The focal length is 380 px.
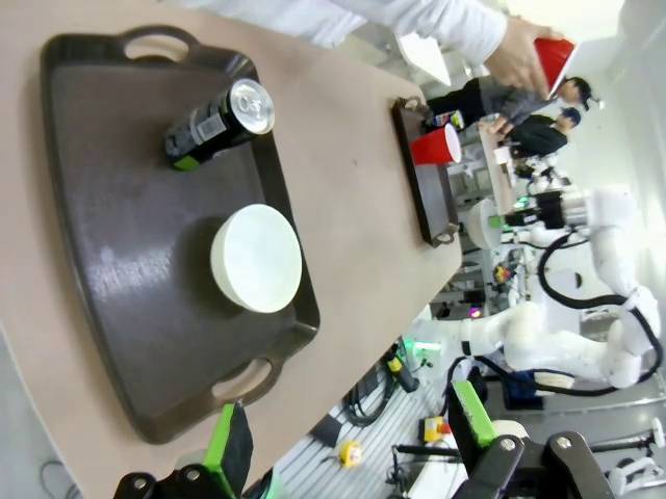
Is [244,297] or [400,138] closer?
[244,297]

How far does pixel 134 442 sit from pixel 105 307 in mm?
127

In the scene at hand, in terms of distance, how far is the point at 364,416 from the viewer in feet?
2.835

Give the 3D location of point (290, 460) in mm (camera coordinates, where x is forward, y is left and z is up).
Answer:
(635, 78, -384)

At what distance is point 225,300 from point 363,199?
37.7cm

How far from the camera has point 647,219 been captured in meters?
3.379

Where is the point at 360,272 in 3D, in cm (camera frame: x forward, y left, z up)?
(65.3, -4.8, -3.0)

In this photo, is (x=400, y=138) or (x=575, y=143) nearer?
(x=400, y=138)

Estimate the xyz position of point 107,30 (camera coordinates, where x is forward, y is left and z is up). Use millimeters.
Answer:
(295, 236, 235)

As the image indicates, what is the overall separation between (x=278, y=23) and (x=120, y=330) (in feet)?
1.698

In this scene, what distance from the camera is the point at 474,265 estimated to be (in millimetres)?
2676

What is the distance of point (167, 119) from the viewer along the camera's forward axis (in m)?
0.358

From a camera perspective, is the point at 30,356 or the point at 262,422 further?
the point at 262,422

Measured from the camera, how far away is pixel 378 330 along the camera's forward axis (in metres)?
0.679

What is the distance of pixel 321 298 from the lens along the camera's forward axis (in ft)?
1.798

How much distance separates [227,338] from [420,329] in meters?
0.847

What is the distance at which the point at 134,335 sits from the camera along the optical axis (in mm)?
305

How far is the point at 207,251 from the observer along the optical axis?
38.8 centimetres

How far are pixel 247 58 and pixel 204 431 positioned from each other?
0.447m

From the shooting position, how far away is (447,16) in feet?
1.340

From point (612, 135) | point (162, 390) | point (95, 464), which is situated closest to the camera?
point (95, 464)

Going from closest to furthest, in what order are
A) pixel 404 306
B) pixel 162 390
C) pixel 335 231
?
pixel 162 390 → pixel 335 231 → pixel 404 306

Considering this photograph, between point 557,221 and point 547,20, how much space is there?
3.635 metres
